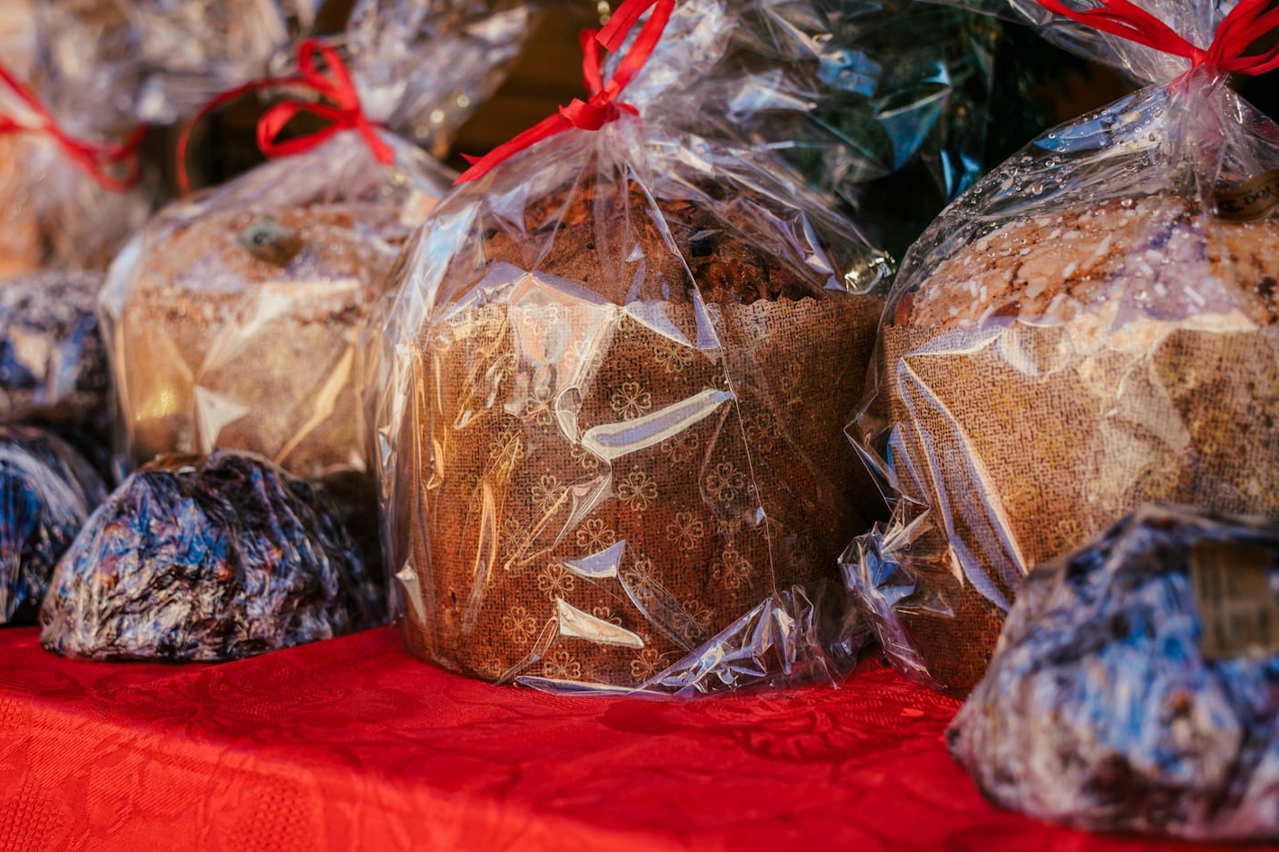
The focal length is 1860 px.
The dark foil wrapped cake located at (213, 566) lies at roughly five hundred ninety-five millimetres from the camera.
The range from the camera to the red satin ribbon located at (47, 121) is nine hundred eleven millimetres.
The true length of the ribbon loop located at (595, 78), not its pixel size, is eighty-nine millimetres.
